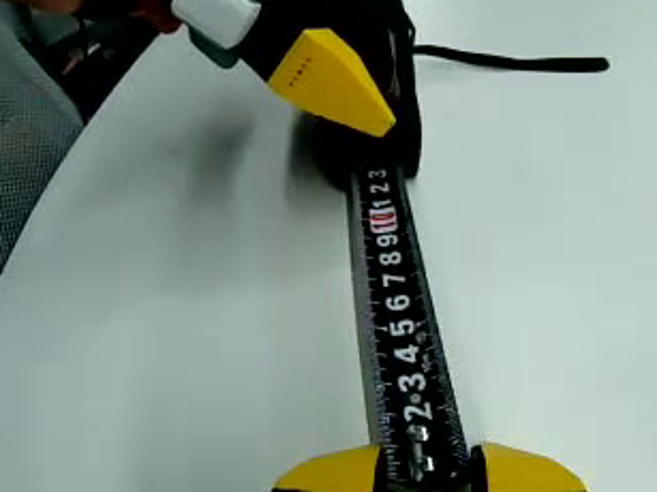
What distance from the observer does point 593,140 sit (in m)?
0.21

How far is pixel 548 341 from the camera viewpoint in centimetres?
14.2

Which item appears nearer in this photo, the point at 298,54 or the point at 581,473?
the point at 581,473

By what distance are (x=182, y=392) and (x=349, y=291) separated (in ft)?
0.25

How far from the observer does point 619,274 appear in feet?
0.50

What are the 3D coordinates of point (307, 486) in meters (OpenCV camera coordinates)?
(-0.007, 0.050, 0.085)

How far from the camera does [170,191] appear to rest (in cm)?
24.7

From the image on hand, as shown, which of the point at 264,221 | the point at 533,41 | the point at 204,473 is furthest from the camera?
the point at 533,41

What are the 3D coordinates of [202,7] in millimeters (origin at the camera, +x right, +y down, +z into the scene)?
(-52, -87, 150)

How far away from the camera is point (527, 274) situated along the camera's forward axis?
16.2cm

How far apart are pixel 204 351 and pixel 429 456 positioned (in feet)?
0.32

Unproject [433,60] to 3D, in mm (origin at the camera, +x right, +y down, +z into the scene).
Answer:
(69, -129, 290)

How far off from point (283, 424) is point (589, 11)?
413 millimetres

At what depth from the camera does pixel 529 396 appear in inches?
5.18

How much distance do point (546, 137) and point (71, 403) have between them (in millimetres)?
264

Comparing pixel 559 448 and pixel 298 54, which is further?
pixel 298 54

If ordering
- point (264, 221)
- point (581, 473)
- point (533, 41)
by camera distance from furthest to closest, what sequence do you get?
point (533, 41) > point (264, 221) > point (581, 473)

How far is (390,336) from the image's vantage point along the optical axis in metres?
0.14

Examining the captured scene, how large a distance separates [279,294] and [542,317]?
0.335ft

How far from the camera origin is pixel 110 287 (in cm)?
20.6

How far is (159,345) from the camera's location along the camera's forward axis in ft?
0.58

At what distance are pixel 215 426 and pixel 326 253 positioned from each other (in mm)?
84

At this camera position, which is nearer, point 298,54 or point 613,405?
point 613,405
